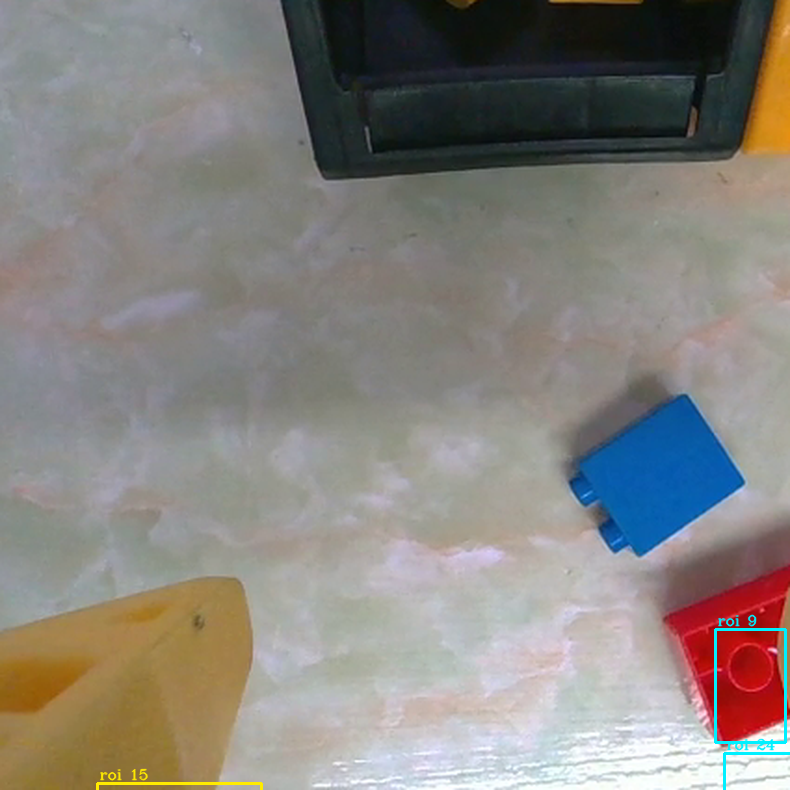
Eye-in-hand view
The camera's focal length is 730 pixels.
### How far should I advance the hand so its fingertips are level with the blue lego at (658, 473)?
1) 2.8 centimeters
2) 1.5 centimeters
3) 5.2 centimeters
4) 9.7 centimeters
4) 9.7 centimeters

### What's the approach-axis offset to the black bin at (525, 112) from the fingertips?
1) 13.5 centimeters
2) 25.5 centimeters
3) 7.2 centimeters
1) 13.5 centimeters

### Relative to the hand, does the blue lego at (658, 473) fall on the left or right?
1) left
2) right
2) right

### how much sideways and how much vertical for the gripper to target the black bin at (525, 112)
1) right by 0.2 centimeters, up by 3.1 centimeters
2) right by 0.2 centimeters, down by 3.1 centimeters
1) right by 0.2 centimeters, up by 3.1 centimeters

